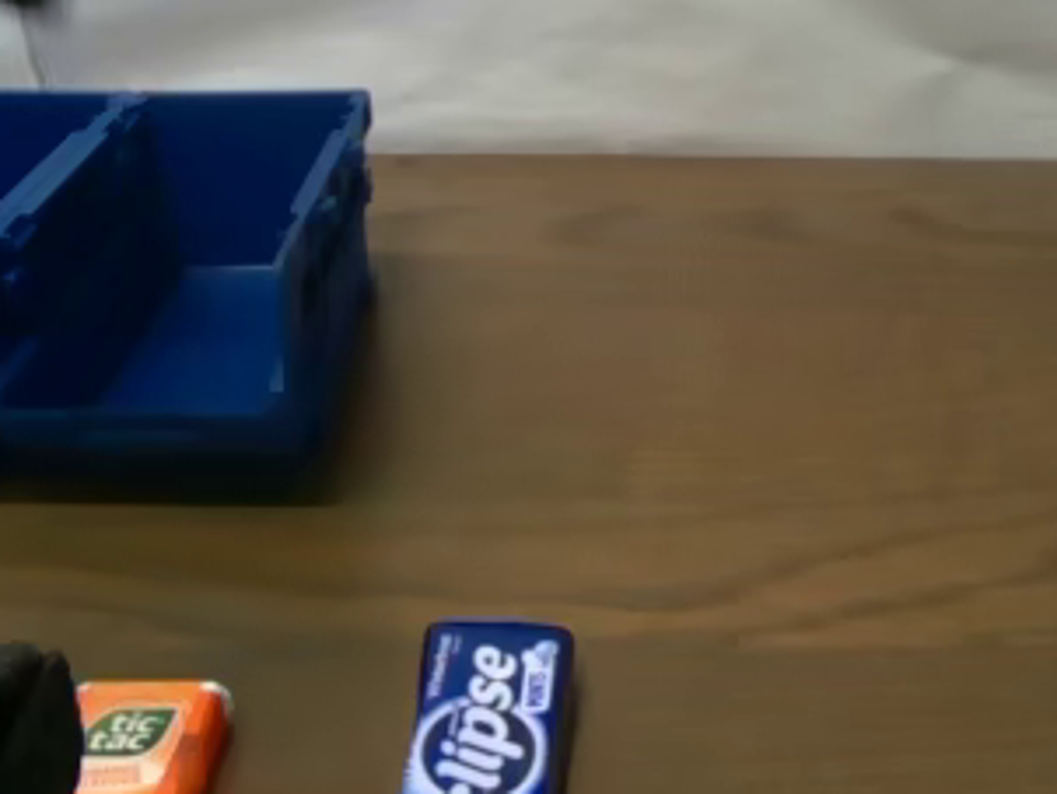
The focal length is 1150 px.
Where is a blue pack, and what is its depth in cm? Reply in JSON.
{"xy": [481, 781], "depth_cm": 25.1}
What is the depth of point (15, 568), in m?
0.339
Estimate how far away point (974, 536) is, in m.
0.360
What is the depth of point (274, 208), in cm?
47.6
